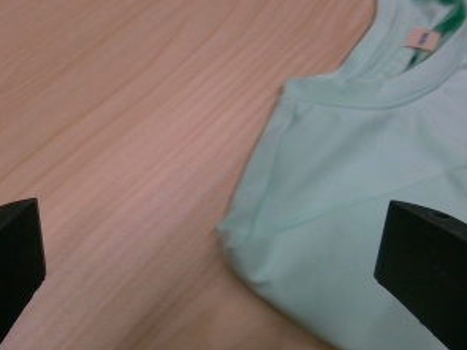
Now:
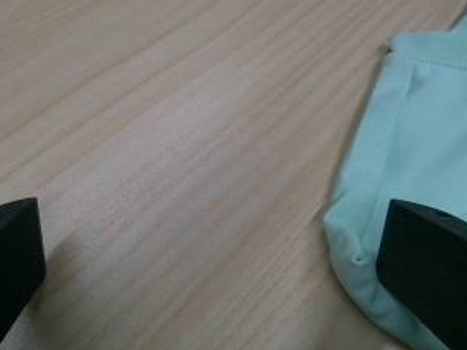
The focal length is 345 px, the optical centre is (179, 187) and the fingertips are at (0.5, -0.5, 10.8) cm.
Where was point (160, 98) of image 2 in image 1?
[108, 144]
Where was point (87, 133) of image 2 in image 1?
[55, 176]
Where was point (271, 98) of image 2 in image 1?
[191, 137]
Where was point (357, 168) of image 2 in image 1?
[246, 189]
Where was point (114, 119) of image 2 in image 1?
[75, 163]
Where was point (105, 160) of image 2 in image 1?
[67, 195]
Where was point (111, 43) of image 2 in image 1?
[73, 103]
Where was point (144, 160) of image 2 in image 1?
[95, 193]
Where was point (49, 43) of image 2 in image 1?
[28, 107]
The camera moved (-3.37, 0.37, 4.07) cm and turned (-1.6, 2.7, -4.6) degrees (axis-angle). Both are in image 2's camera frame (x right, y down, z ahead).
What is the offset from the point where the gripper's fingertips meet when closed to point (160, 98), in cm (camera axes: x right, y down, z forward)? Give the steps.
In image 1: (108, 144)
Lens distortion: small
Without the rotation = (108, 144) rotated by (1.6, -2.7, 4.6) degrees = (95, 127)
Shift in x = 95 - 160 = -65 px
Pixels from centre = 95 - 179 = -84 px
Depth = (focal length * move right - pixels from centre * move ahead) / shift = (345 * (-3.37) - (-84) * 4.07) / (-65) = (-1162.65 - (-341.88)) / (-65) = -820.77 / (-65) = 12.6 cm
Right of the camera = (x - centre x) * depth / focal length = (160 - 179) * 12.6 / 345 = -0.7 cm
Down from the camera = (y - centre y) * depth / focal length = (98 - 187) * 12.6 / 345 = -3.3 cm
Offset = (right, down, depth) - fingertips = (-0.7, -3.3, 12.6) - (0.5, -0.5, 10.8) = (-1.2, -2.8, 1.8) cm
Would the fingertips close on that exact spot? no
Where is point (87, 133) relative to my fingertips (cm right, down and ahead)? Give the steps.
In image 1: (55, 176)
Lens distortion: small
Without the rotation = (55, 176) rotated by (1.6, -2.7, 4.6) degrees = (38, 155)
Shift in x = 38 - 87 = -49 px
Pixels from centre = 38 - 179 = -141 px
Depth = (focal length * move right - pixels from centre * move ahead) / shift = (345 * (-3.37) - (-141) * 4.07) / (-49) = (-1162.65 - (-573.87)) / (-49) = -588.78 / (-49) = 12.0 cm
Right of the camera = (x - centre x) * depth / focal length = (87 - 179) * 12.0 / 345 = -3.2 cm
Down from the camera = (y - centre y) * depth / focal length = (133 - 187) * 12.0 / 345 = -1.9 cm
Offset = (right, down, depth) - fingertips = (-3.2, -1.9, 12.0) - (0.5, -0.5, 10.8) = (-3.7, -1.4, 1.2) cm
Would the fingertips close on that exact spot? no
